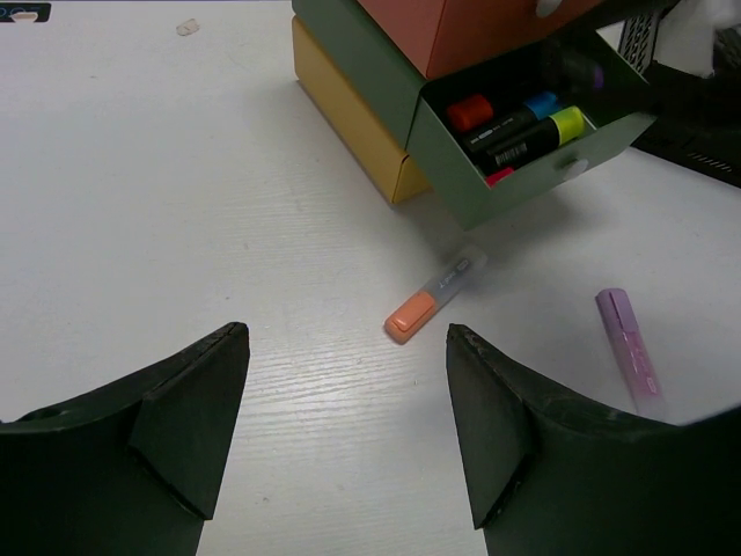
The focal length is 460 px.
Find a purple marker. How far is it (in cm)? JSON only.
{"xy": [618, 317], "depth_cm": 39.8}
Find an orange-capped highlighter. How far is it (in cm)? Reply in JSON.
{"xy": [420, 307], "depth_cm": 38.3}
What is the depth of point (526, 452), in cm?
7.4
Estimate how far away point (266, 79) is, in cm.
50.5
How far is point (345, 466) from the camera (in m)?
0.339
